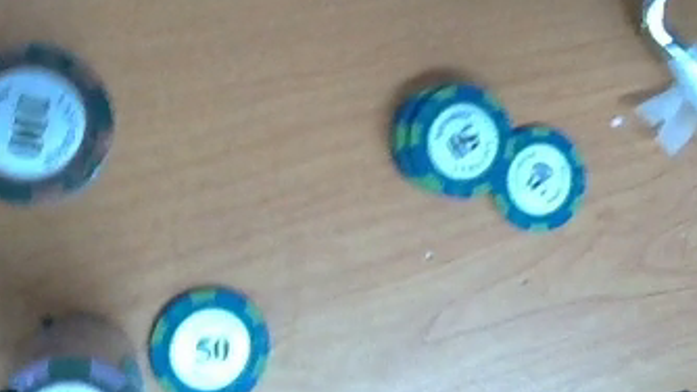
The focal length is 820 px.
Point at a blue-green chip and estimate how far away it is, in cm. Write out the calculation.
Position in the image: (209, 343)
Edge pixels: (152, 359), (268, 336)
Span in the image = sqrt((268 - 152)^2 + (359 - 336)^2) = 118 px
True span: about 3.9 cm
Depth = focal length * true span / span in the image = 820 * 3.9 / 118 = 27.1 cm
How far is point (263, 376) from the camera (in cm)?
27.7
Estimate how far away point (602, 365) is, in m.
0.314
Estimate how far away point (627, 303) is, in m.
0.319
